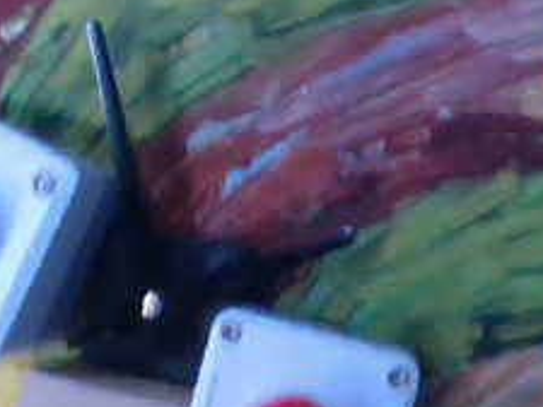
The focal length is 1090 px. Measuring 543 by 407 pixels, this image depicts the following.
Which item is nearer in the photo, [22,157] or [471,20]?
[22,157]

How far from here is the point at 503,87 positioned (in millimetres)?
420

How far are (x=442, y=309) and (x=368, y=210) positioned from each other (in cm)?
4.8

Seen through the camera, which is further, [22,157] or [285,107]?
[285,107]

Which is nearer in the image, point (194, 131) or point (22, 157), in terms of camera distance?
point (22, 157)

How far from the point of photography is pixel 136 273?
419 millimetres

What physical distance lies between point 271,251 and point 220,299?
29 millimetres

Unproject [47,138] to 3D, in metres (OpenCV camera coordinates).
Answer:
(-0.088, -0.026, 0.443)

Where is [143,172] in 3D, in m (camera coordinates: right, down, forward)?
(-0.050, -0.012, 0.437)

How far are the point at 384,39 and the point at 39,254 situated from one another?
0.157 m

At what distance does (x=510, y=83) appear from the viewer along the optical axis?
0.420 meters

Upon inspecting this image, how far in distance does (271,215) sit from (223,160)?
0.029m

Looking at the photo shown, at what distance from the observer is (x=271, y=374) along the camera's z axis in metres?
0.360

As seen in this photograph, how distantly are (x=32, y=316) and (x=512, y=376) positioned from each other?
179 mm

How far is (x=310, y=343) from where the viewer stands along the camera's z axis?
35.9cm

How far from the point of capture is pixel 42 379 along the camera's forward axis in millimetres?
378

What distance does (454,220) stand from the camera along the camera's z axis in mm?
420

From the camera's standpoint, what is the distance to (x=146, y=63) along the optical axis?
439mm

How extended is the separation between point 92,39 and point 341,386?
0.168m

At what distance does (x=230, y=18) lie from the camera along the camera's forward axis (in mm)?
436

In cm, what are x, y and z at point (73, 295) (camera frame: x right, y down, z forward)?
(-7.4, 3.5, 42.2)
